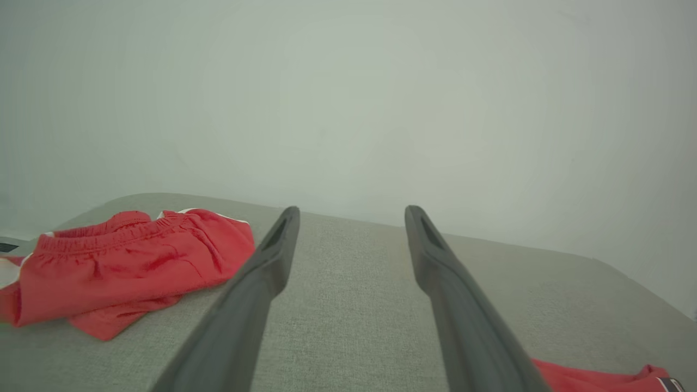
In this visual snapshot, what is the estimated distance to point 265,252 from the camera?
83 mm

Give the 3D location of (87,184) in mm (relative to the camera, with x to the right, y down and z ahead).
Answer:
(-658, -59, 628)

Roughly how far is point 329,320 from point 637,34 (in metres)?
0.905

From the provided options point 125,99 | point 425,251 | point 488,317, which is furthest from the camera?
point 125,99

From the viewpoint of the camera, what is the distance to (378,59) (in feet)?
1.842

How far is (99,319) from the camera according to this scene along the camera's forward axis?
0.205 meters

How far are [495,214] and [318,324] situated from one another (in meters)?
0.625

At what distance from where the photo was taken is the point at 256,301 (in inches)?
2.77

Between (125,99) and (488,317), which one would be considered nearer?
(488,317)

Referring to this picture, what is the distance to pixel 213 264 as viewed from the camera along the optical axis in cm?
27.5

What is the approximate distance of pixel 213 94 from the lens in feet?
1.873

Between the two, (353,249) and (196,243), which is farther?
(353,249)

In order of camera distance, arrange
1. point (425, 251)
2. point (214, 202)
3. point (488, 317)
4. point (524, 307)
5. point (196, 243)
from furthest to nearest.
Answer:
1. point (214, 202)
2. point (524, 307)
3. point (196, 243)
4. point (425, 251)
5. point (488, 317)

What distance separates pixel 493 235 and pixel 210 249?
70.8 centimetres

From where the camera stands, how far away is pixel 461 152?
642 millimetres

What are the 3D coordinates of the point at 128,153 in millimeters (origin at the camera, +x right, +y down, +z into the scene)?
(-530, -131, 607)

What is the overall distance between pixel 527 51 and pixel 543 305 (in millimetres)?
541

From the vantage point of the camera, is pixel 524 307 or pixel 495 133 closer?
pixel 524 307

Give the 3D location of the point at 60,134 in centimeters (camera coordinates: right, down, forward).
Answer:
(-68.7, -17.6, 58.1)

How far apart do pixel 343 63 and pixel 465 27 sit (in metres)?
0.271

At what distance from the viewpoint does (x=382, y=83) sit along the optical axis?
57.9 centimetres

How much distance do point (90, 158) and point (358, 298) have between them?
742mm

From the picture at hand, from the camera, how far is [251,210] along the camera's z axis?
1.565 feet
